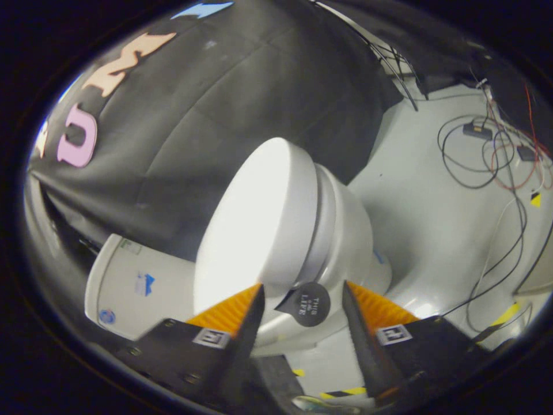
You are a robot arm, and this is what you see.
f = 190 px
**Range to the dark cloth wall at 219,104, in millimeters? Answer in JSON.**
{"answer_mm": 518}

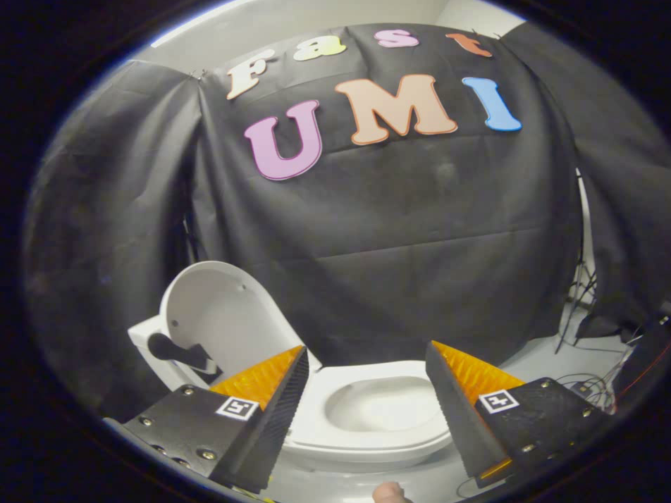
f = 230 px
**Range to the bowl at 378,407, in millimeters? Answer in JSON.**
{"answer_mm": 415}

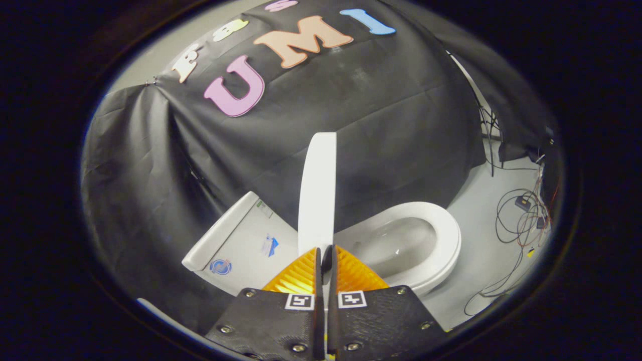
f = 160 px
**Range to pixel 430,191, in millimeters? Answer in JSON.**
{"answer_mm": 730}

